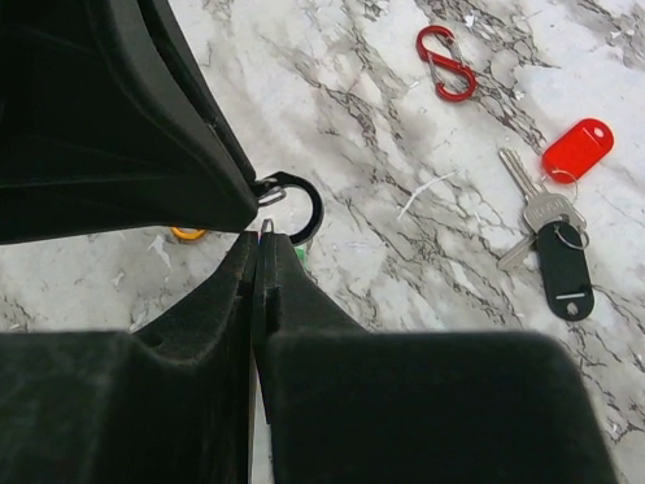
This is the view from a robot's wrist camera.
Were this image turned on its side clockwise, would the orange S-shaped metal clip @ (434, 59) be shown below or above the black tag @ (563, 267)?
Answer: above
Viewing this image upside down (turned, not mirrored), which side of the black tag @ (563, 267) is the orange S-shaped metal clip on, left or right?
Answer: right
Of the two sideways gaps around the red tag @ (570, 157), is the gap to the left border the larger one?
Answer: yes
